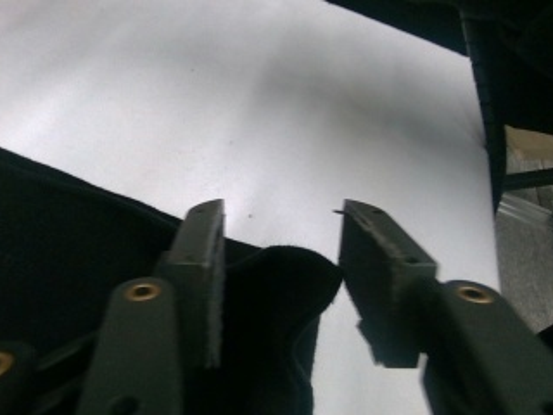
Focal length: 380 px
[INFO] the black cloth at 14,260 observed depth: 122 mm
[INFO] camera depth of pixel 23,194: 136 mm
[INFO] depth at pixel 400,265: 75 mm
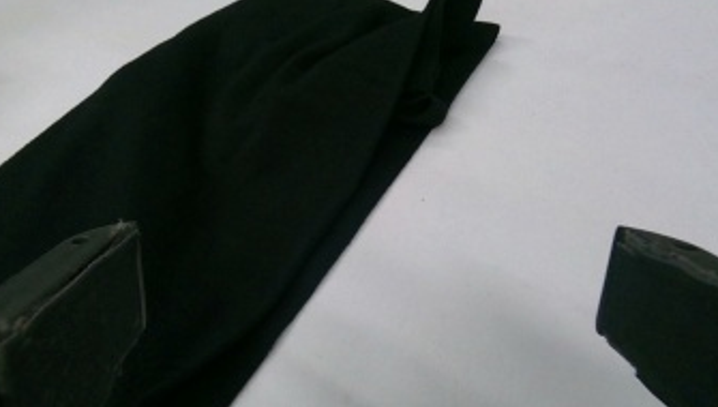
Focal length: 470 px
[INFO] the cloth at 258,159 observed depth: 241 mm
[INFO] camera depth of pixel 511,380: 161 mm
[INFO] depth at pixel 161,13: 378 mm
